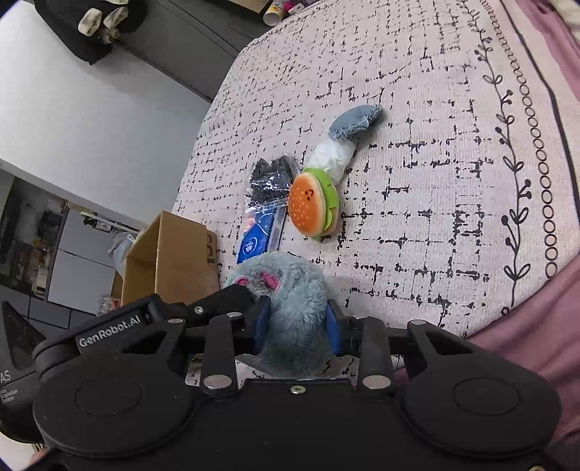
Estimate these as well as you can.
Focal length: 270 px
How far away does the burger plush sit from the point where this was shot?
21.6 centimeters
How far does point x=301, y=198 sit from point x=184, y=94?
164.5 centimeters
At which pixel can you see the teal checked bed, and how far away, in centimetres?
I can't spot any teal checked bed.
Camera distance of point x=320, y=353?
13.4 centimeters
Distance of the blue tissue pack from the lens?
28.4 centimeters
